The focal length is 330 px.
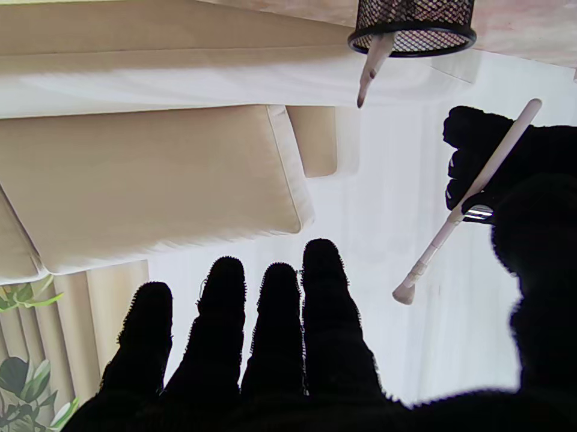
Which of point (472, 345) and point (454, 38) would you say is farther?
point (472, 345)

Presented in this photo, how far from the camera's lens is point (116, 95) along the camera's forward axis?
430mm

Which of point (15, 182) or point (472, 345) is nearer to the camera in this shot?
point (15, 182)

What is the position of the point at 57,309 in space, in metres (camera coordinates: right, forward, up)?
(-0.333, 0.451, -0.134)

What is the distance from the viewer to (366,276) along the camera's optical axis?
0.647m

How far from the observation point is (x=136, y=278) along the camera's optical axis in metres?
0.490

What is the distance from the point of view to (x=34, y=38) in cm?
38.4

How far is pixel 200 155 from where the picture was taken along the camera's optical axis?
19.47 inches

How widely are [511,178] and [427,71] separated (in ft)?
1.536

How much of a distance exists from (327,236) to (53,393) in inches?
19.45

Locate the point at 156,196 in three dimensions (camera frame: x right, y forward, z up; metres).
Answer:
(-0.197, 0.477, 0.029)

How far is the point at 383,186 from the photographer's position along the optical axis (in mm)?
627

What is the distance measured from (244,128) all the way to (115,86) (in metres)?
0.189

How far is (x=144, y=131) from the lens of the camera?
460mm

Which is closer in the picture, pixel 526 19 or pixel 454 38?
pixel 454 38

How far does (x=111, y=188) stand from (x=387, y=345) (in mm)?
610

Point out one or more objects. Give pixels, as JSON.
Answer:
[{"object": "holder", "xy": [416, 14]}]

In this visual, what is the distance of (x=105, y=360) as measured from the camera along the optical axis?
488mm
